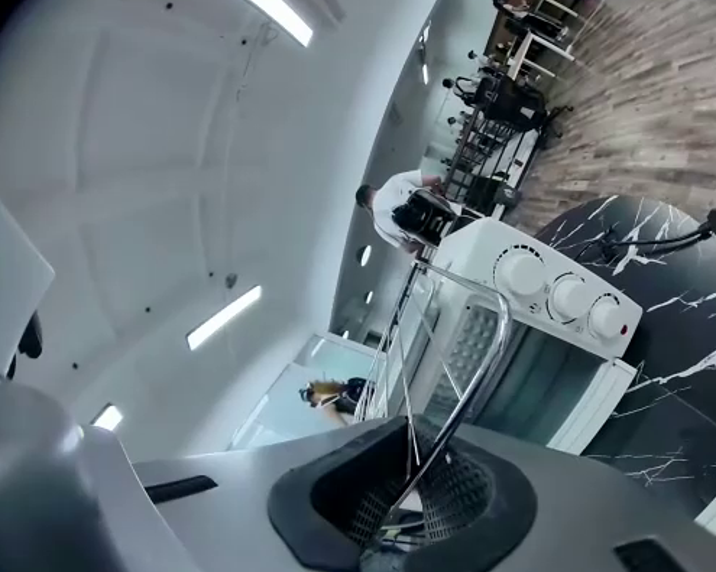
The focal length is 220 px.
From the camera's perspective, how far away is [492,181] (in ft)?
8.390

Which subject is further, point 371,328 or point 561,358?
point 371,328

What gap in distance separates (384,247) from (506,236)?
3891 mm

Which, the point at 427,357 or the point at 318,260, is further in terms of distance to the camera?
the point at 318,260

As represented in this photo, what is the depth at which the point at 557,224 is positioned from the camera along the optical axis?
0.394m

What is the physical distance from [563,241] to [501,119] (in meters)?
2.485

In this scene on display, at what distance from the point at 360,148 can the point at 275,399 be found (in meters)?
3.749

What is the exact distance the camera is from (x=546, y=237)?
0.429 meters

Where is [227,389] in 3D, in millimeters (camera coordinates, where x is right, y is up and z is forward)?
(-2011, -1463, 2952)

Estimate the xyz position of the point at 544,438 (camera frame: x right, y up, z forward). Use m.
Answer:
(0.261, -0.220, 0.196)

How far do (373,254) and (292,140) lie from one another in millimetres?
2261

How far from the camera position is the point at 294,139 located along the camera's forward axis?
2.874m

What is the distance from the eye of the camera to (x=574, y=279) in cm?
14.3

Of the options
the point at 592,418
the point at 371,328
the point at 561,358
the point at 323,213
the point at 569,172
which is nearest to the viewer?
the point at 592,418

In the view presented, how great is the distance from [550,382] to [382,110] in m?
3.492

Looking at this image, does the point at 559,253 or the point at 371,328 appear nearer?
the point at 559,253

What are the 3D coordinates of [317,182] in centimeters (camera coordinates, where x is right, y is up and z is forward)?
(-64.0, 154.8, 324.5)

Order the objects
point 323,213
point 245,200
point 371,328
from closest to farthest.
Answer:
point 245,200, point 323,213, point 371,328

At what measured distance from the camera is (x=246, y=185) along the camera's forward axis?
2.837 m

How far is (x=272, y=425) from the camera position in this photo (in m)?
2.614

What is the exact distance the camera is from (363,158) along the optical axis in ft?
9.648

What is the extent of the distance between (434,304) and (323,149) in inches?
138.64

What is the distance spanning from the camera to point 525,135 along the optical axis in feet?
7.110
